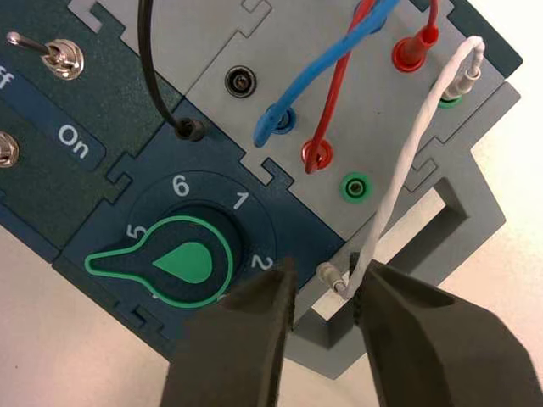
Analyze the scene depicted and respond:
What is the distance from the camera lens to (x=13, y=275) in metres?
0.30

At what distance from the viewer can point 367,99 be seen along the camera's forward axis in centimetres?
15.4

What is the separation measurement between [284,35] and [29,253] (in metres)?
0.26

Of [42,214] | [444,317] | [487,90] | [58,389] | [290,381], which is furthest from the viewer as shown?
[58,389]

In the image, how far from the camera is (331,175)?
162 millimetres

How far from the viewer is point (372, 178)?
0.16 m

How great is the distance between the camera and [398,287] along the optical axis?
0.327 feet

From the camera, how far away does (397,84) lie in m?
0.15

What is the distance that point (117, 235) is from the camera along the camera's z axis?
0.18 m

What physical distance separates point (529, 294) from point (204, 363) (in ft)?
0.89

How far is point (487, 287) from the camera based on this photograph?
0.823 ft

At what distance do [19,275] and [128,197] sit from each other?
184 millimetres

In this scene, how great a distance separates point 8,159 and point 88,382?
21.4 cm

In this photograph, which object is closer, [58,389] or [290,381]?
[290,381]

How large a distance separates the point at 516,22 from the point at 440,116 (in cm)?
13.1

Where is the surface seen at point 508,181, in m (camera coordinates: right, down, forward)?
(0.164, -0.016, 0.235)

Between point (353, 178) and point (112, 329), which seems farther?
point (112, 329)

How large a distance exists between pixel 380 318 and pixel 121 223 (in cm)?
13.1

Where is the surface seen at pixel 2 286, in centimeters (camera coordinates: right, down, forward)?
(-20.9, 6.5, 29.9)

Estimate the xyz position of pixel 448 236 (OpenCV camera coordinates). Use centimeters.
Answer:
(8.2, 1.6, 16.1)

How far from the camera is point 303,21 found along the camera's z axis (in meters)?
0.15

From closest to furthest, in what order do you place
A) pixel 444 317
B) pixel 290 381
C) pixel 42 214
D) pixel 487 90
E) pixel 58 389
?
pixel 444 317 → pixel 487 90 → pixel 42 214 → pixel 290 381 → pixel 58 389

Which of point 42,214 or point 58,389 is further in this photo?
point 58,389
